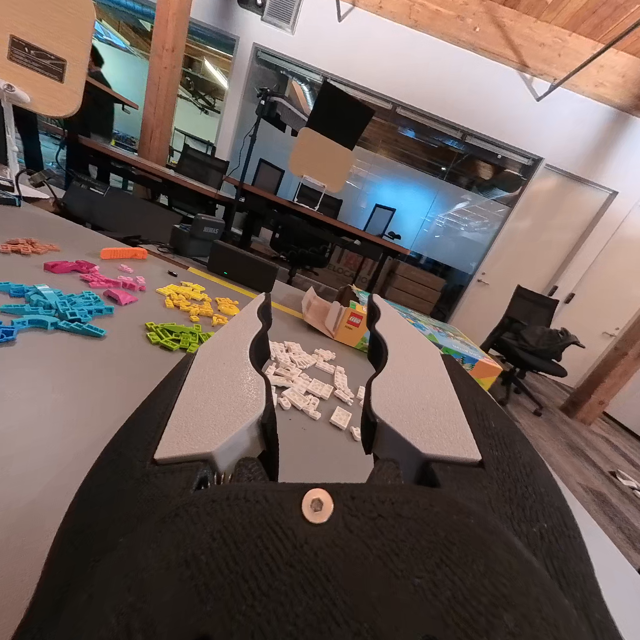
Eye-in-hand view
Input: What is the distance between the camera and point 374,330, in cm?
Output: 10.6 centimeters
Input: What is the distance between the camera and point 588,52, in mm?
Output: 2770 millimeters
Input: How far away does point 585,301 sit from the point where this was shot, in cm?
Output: 360.2 centimeters
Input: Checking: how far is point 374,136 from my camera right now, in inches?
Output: 136.2 inches
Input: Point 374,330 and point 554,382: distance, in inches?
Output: 197.9 inches
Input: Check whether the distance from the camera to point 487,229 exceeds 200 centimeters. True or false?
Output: true
